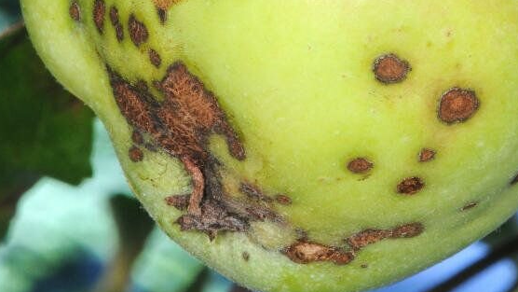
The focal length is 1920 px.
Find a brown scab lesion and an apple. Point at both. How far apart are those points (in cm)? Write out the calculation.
Brown scab lesion: pixel (188, 143), depth: about 19.0 cm
Apple: pixel (322, 2), depth: about 17.6 cm
Difference in the image plane: about 2.0 cm
Depth difference = 19.0 - 17.6 = 1.4 cm
Distance = sqrt(difference in the image plane^2 + depth difference^2) = sqrt(2.0^2 + 1.4^2) = 2.4 cm
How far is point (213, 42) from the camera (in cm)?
18.0
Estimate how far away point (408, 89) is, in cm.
17.9
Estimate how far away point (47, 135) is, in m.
0.27
